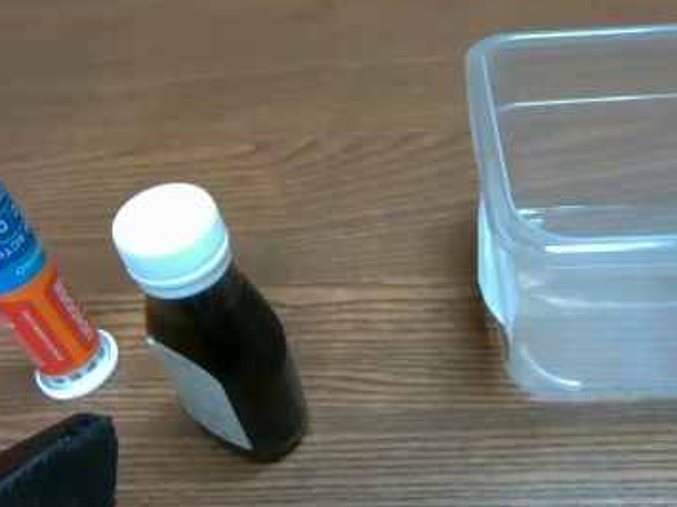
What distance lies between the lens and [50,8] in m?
0.59

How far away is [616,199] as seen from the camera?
31.5 centimetres

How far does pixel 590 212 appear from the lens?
0.31 metres

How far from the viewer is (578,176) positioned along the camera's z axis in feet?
1.01

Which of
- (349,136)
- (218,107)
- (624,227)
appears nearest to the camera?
(624,227)

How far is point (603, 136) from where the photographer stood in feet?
0.94

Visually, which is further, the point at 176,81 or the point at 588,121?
the point at 176,81

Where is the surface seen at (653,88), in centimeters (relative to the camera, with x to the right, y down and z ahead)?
(14.2, -7.5, 26.3)

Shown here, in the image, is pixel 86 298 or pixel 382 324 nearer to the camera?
pixel 382 324

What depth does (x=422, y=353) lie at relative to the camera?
0.27 meters

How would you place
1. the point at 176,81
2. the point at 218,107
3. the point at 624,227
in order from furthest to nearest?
the point at 176,81 → the point at 218,107 → the point at 624,227

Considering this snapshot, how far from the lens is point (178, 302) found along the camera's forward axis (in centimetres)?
18.8

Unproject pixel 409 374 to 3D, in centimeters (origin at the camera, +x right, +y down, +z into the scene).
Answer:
(3.1, 5.1, 26.4)

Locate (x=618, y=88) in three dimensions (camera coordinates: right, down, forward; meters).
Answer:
(0.126, -0.074, 0.264)

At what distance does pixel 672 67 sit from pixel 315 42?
29.3cm

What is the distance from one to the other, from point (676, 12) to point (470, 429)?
0.40 meters

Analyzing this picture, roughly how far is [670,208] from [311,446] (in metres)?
0.22

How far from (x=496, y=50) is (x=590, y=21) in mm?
267

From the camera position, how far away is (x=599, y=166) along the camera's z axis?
0.991ft

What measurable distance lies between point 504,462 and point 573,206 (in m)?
0.15

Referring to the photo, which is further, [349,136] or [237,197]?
[349,136]

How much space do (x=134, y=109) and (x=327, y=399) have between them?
0.28m

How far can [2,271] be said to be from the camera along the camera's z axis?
0.762 feet
